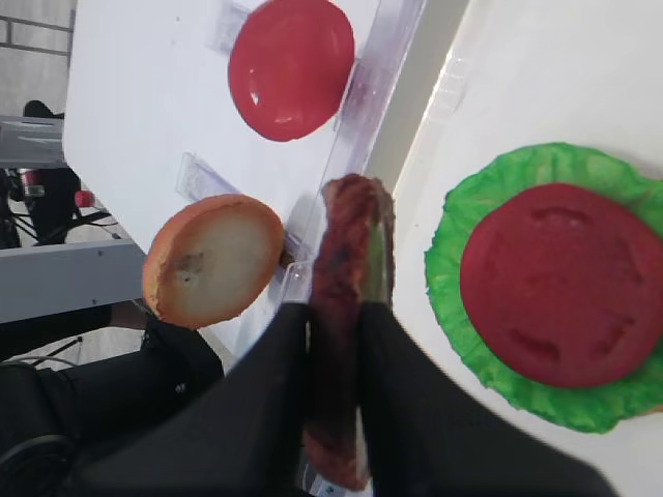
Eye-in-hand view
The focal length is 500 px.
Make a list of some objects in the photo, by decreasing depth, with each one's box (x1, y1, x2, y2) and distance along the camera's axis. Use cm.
1. bread bun: [143, 195, 285, 329]; 31.8 cm
2. clear plastic tray: [177, 0, 426, 356]; 28.2 cm
3. red tomato slice: [229, 0, 355, 141]; 26.8 cm
4. clear plastic tray: [395, 0, 663, 497]; 24.3 cm
5. red tomato slice: [460, 183, 663, 387]; 20.1 cm
6. green lettuce leaf: [425, 143, 663, 433]; 19.9 cm

